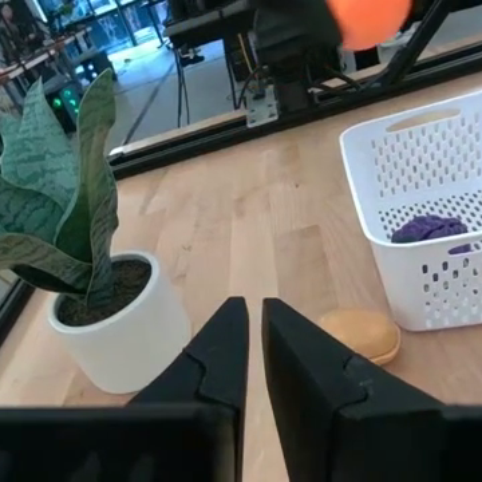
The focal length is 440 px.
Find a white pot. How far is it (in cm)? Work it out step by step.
Position in the image: (126, 347)
Edges: (75, 358), (173, 290)
Size in pixels = √((173 − 75)² + (358 − 290)²) = 119 px
True size ≈ 9.1 cm
Distance = focal length × true size / size in pixels = 440 × 9.1 / 119 = 33.6 cm
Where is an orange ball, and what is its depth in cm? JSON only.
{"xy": [370, 19], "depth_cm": 25.8}
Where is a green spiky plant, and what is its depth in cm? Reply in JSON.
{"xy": [60, 240], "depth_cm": 28.8}
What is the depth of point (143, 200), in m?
0.64
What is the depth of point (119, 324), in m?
0.31
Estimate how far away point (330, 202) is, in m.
0.47
